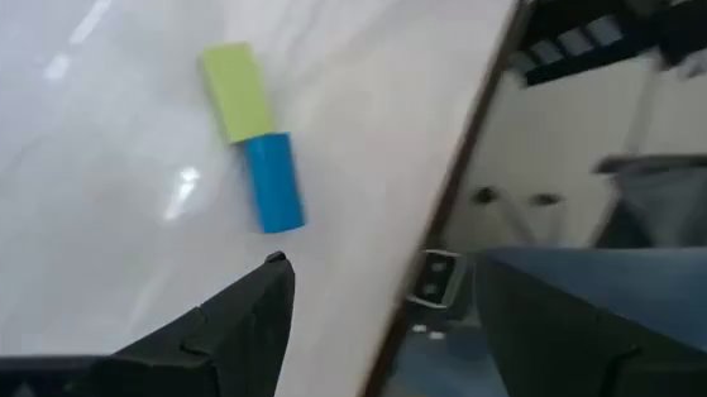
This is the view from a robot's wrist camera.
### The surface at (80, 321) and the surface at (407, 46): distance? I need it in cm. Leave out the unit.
31.1

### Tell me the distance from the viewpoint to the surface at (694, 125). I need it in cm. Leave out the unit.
216.4

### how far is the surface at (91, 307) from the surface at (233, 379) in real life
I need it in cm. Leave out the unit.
21.3

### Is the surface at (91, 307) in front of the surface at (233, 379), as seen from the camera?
no

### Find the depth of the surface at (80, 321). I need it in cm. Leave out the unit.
22.8

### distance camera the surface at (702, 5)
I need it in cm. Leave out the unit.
47.3

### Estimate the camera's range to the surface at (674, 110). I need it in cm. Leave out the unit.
208.9

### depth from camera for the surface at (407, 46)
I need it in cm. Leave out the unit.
35.3

